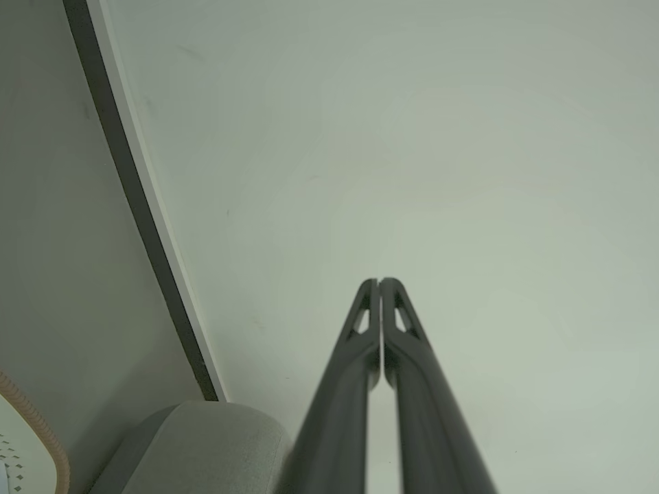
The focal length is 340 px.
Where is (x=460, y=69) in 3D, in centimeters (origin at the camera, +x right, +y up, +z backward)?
(21.0, 28.7, -52.3)

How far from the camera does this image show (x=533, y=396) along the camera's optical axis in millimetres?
820

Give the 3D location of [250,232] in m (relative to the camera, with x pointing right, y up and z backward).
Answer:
(-0.158, 0.028, -0.715)

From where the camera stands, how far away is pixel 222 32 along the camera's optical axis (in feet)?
1.822

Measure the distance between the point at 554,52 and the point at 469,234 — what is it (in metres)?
0.333

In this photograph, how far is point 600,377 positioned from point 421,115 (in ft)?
2.643

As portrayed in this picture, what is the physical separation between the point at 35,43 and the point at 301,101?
0.393m

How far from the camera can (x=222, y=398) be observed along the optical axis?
3.123ft

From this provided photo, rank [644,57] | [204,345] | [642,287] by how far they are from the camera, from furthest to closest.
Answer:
[204,345] > [642,287] > [644,57]

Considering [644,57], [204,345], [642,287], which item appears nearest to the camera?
[644,57]

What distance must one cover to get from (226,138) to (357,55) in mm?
271

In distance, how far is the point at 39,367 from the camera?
535 millimetres

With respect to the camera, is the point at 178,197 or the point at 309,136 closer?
the point at 309,136

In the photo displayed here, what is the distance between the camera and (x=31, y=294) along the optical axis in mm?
531

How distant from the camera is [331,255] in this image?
2.338 ft

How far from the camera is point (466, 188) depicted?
23.88 inches

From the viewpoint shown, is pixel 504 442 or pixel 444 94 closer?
pixel 444 94

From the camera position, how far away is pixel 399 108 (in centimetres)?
56.3

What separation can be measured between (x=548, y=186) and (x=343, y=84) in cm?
41.4

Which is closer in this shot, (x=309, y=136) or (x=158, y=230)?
(x=309, y=136)

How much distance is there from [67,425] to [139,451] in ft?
0.417

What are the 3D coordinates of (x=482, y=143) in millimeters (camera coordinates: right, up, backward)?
(269, 183, -567)

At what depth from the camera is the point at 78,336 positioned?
0.605m
